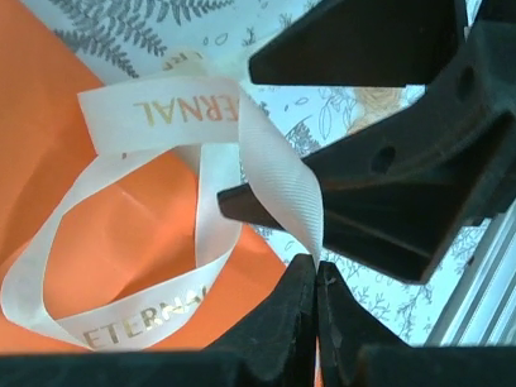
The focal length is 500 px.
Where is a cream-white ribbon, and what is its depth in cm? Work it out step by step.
Location: (202, 116)
Edges: (85, 93), (193, 314)
Size in the image = √((193 - 85)² + (314 - 93)²) = 246 px
Real size ≈ 11.2 cm
Depth = focal length · real size / size in the image = 500 · 11.2 / 246 = 22.8 cm
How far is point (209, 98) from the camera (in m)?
0.213
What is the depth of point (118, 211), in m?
0.223
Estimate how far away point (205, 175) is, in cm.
25.1
